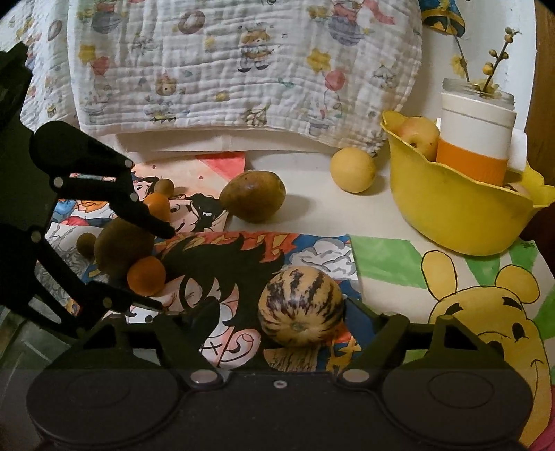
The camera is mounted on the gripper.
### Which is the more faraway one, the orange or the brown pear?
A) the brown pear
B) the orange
A)

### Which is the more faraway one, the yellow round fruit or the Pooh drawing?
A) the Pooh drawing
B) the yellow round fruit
B)

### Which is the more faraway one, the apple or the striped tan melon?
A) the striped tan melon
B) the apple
B)

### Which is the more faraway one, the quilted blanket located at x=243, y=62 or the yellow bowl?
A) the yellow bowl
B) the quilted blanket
B)

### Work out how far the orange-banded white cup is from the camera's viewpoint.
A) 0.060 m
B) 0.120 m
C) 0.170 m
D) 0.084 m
C)

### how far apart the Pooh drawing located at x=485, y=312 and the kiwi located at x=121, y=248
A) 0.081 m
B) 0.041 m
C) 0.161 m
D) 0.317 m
D)

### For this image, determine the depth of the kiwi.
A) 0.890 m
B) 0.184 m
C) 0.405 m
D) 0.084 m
B)

